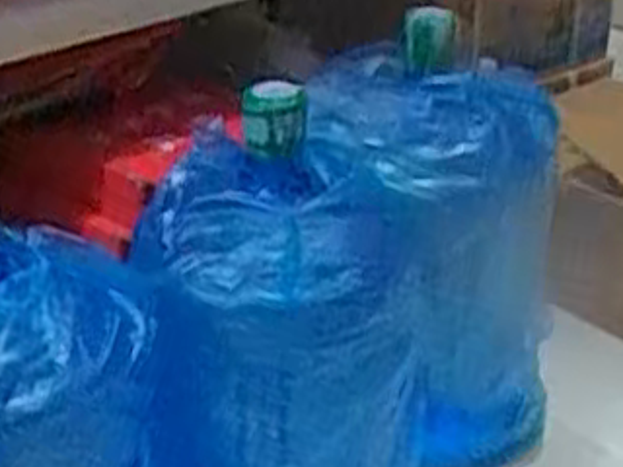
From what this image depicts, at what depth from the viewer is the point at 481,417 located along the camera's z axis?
1365 millimetres

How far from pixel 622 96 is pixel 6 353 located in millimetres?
1123

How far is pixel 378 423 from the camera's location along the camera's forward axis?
45.88 inches

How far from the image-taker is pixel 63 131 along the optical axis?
143.6cm

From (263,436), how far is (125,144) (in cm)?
47.4

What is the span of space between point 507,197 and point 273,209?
29.6 cm

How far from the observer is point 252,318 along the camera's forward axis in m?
1.046

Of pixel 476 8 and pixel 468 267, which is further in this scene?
pixel 476 8

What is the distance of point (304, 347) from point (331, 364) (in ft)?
0.133

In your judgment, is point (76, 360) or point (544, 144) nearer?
point (76, 360)

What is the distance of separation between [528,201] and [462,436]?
275 mm

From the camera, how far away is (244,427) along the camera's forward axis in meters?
1.107

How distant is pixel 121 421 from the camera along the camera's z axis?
3.345 ft

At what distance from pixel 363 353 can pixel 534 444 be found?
0.400 m

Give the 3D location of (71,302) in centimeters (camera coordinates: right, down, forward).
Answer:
(-18.7, 5.4, 94.6)

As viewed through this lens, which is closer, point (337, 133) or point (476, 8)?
point (337, 133)

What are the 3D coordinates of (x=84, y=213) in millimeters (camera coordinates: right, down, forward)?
(-266, -23, 1427)

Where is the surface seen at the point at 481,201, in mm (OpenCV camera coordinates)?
(171, -33, 1261)

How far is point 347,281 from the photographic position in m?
1.051

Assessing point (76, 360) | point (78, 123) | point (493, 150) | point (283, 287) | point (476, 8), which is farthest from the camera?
point (476, 8)

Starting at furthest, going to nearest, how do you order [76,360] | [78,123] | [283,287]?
[78,123] → [283,287] → [76,360]

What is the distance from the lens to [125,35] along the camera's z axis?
139.3cm

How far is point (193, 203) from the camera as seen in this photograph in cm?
109.1
